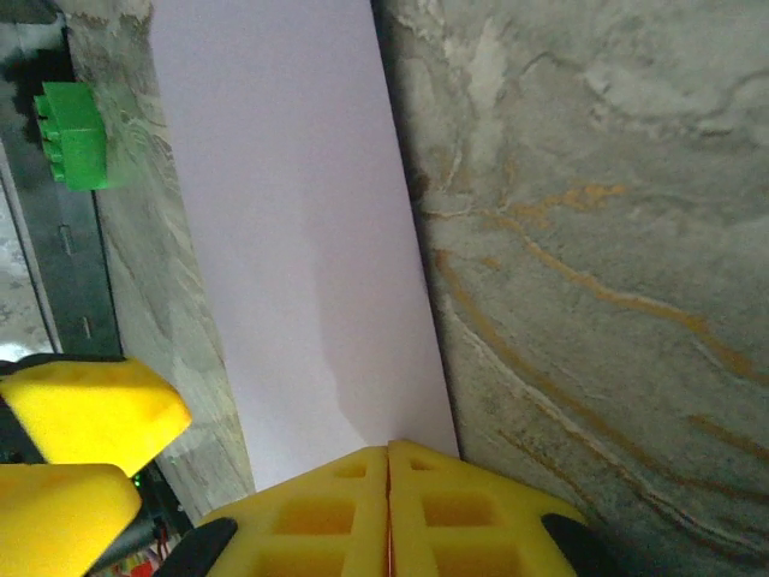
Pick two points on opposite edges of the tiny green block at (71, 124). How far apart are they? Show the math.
Actual size ≈ 5.5 cm
Edges: (64, 82), (83, 190)
Size in the image = √((83 - 64)² + (190 - 82)²) = 110 px
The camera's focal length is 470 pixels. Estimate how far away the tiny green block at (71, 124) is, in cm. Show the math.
Distance from the camera = focal length × actual size / size in the image = 470 × 5.5 / 110 = 23.5 cm
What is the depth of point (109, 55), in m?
0.194
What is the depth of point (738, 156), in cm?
4.2
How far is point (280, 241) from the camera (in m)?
0.114
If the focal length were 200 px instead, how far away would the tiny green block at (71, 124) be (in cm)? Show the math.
Distance from the camera = focal length × actual size / size in the image = 200 × 5.5 / 110 = 10.0 cm
